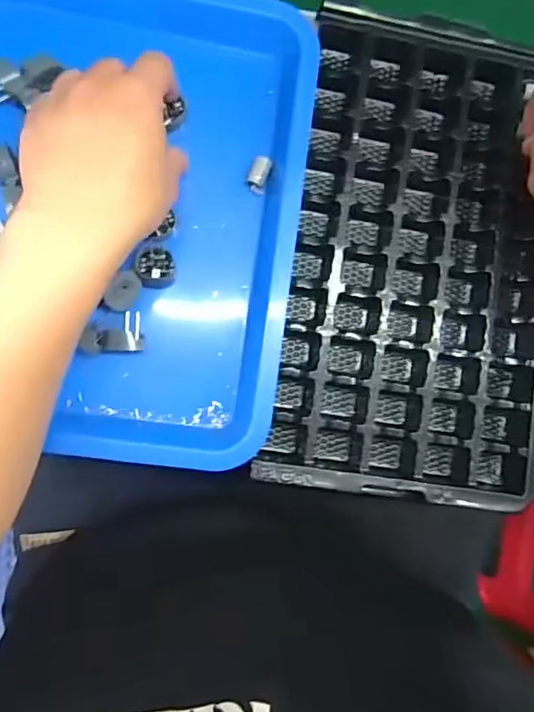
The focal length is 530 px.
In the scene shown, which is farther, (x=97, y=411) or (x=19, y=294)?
(x=97, y=411)

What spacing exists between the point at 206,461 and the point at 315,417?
0.080 m

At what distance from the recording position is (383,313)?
1.232ft

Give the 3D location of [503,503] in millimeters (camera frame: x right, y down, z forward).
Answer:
(166, 102, 373)

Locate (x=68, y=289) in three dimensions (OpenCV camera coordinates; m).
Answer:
(-0.102, -0.035, 0.269)

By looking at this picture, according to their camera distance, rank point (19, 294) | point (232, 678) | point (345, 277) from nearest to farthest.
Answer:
point (19, 294), point (232, 678), point (345, 277)

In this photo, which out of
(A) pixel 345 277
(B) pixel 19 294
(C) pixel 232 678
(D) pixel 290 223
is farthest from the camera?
(A) pixel 345 277

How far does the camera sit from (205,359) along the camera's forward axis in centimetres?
38.4

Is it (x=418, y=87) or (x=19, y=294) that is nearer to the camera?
(x=19, y=294)

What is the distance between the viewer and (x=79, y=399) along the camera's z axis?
0.371 m

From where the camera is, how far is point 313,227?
396mm

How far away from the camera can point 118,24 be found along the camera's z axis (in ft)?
1.298

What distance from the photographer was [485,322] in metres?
0.385

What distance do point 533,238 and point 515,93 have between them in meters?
0.113

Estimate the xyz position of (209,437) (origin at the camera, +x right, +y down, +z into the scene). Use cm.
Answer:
(-4.1, 5.7, 37.6)

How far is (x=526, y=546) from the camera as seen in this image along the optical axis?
1.036 metres

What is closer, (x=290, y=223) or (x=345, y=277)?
(x=290, y=223)

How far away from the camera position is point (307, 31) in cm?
36.3

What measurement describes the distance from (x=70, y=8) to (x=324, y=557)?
46.2cm

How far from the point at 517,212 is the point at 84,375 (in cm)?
34.0

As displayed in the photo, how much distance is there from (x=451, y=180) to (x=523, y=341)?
135 mm

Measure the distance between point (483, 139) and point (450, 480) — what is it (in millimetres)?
268

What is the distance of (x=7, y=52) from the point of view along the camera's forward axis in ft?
1.202
